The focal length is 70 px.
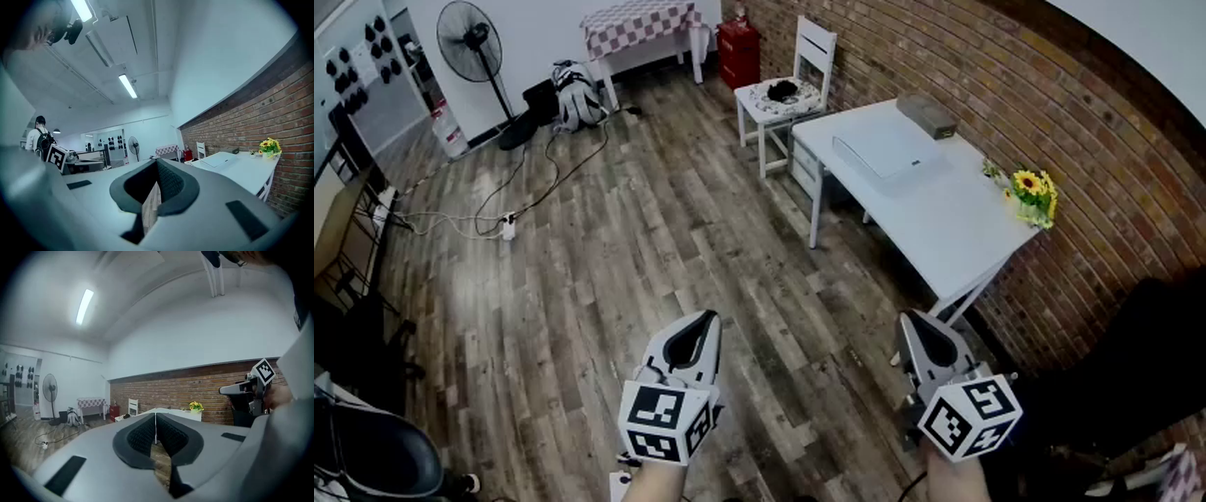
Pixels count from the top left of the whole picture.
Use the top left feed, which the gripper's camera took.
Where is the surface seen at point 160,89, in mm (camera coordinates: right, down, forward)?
(115, -1460, 3001)

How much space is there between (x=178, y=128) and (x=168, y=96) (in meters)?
1.541

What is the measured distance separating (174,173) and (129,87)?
2630 mm

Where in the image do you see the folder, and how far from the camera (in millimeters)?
[219, 159], 636 millimeters

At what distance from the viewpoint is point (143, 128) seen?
3352mm

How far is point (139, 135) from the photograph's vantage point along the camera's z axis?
3.301 meters

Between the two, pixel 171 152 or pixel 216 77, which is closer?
pixel 216 77

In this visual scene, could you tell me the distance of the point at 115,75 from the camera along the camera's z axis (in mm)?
2012

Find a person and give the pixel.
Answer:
[32, 139]

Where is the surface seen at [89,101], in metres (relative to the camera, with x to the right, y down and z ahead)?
(-3.560, -1.161, 3.041)

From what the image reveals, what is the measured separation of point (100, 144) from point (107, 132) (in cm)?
88.8

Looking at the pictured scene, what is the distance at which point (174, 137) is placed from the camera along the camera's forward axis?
321.7cm

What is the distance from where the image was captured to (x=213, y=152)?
45.86 inches

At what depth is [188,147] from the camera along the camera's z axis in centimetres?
250.3

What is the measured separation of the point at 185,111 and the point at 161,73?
57.54 inches

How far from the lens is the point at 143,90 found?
2.949 meters

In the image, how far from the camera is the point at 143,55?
1.532m

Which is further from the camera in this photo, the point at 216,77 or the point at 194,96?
the point at 194,96

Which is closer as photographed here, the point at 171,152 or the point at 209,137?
the point at 209,137
